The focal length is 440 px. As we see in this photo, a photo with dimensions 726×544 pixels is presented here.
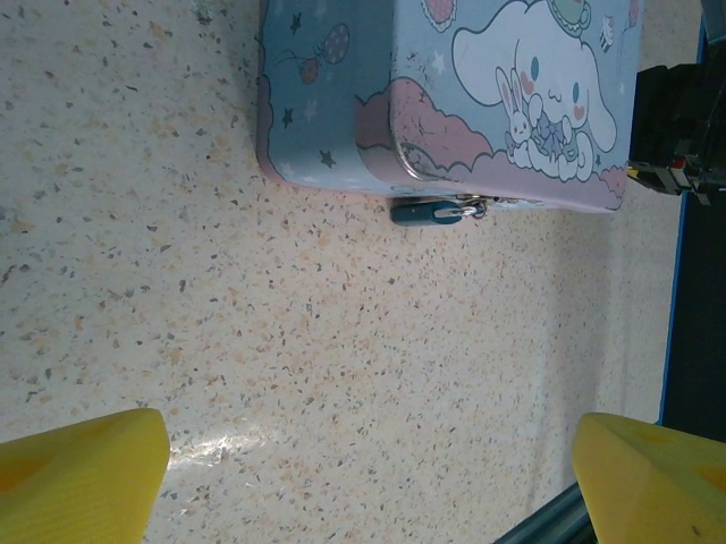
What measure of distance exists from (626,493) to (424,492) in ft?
0.664

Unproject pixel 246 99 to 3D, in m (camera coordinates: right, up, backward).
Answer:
(-0.043, 0.064, -0.163)

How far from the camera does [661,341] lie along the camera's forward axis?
0.573 metres

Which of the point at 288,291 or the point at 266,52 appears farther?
the point at 288,291

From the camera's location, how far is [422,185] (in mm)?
130

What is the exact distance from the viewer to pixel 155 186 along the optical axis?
145 mm

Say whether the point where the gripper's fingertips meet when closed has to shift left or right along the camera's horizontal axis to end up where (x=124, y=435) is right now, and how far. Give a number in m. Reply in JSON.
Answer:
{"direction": "left", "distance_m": 0.044}

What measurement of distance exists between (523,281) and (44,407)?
0.917 ft

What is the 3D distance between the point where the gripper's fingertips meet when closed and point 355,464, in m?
0.138

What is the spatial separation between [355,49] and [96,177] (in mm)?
86

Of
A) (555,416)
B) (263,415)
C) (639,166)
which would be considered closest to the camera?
(263,415)

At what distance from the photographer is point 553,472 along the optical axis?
1.233 ft

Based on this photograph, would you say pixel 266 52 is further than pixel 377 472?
No

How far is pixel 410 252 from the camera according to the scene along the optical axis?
23.0 cm

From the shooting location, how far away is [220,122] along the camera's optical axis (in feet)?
0.516

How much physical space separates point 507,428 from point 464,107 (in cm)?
25.8

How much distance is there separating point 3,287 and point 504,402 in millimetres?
288

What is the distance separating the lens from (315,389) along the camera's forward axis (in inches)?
7.73

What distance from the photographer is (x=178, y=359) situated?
154 mm

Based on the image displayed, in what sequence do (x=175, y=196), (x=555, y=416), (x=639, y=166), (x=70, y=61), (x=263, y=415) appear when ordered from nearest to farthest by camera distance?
(x=70, y=61)
(x=175, y=196)
(x=263, y=415)
(x=639, y=166)
(x=555, y=416)

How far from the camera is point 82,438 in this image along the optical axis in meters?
0.076

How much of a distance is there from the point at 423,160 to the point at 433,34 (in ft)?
0.112

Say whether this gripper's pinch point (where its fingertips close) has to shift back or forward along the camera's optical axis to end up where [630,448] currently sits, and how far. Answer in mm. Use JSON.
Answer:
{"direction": "back", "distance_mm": 19}

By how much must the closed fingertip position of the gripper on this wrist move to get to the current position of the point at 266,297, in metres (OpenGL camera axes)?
(-0.040, 0.024, -0.083)

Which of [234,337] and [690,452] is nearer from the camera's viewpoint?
[690,452]

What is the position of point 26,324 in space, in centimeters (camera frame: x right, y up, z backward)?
(-9.6, -1.5, -12.4)

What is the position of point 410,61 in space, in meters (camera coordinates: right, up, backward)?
(0.012, 0.054, -0.114)
